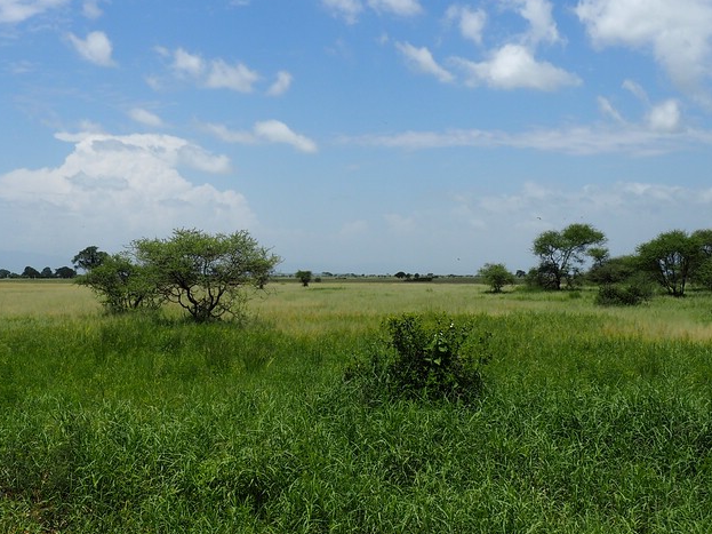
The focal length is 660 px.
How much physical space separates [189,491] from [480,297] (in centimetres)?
3941

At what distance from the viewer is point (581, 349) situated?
1467 centimetres

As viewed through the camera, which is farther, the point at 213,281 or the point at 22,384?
the point at 213,281

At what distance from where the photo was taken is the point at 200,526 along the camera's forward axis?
5293mm

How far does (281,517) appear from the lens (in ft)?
17.9

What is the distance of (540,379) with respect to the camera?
11.0 meters

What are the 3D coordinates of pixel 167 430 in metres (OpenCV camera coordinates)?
(-2.02, 1.74, 6.90)

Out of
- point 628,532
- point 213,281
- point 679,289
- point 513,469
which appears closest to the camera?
point 628,532

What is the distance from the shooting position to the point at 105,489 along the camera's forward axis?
5897 millimetres

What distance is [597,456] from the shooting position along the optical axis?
7.04 metres

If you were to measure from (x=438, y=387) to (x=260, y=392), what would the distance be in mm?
2502

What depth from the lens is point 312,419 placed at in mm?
8028

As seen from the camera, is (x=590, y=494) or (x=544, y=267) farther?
(x=544, y=267)

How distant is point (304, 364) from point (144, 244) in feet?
40.6

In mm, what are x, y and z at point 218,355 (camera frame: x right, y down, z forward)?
(-2854, 1812, 13418)

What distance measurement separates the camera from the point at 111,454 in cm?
632

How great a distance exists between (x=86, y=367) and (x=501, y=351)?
8.24 meters

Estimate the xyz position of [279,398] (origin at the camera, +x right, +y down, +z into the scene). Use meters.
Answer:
(-1.08, 1.81, 9.08)

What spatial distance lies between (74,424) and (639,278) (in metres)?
47.5

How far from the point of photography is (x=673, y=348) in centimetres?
1468

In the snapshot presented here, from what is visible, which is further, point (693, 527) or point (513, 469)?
point (513, 469)

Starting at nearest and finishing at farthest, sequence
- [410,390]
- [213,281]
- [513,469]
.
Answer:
[513,469], [410,390], [213,281]

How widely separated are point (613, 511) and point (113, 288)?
76.3 feet
